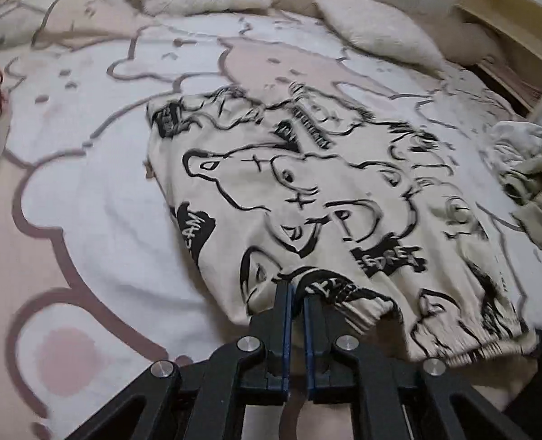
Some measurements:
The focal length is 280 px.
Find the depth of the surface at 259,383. Around 7.0 cm.
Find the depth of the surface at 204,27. Around 50.8 cm.
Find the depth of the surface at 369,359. Around 7.1 cm.
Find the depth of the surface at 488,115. Around 69.3 cm.
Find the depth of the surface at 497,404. Around 14.8 cm.
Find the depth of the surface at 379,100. Around 45.9 cm.
